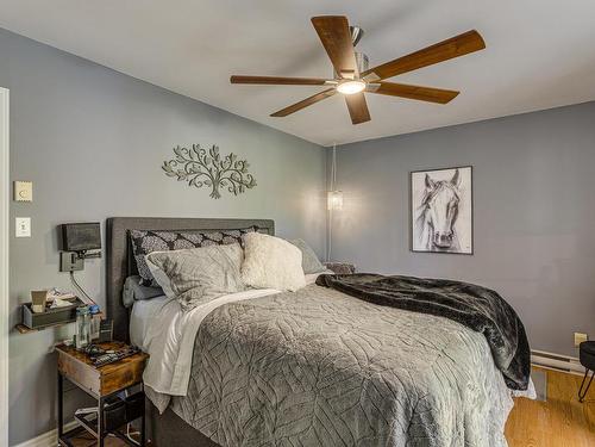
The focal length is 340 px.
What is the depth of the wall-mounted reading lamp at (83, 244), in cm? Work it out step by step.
Edges: (80, 222), (80, 271)
True size parallel to the image plane ≈ 31.0 cm
Size in the image = 271 - 222 = 49 px
Depth = focal length × true size / size in the image = 340 × 31.0 / 49 = 215.1 cm
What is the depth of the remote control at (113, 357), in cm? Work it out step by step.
Edges: (93, 362), (138, 350)
True size parallel to the image plane ≈ 25.9 cm
Size in the image = √((138 - 93)² + (362 - 350)²) = 47 px
Depth = focal length × true size / size in the image = 340 × 25.9 / 47 = 187.4 cm
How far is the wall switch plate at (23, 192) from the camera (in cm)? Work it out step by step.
Edges: (23, 180), (23, 202)
True size parallel to the image plane ≈ 12.6 cm
Size in the image = 202 - 180 = 22 px
Depth = focal length × true size / size in the image = 340 × 12.6 / 22 = 194.7 cm
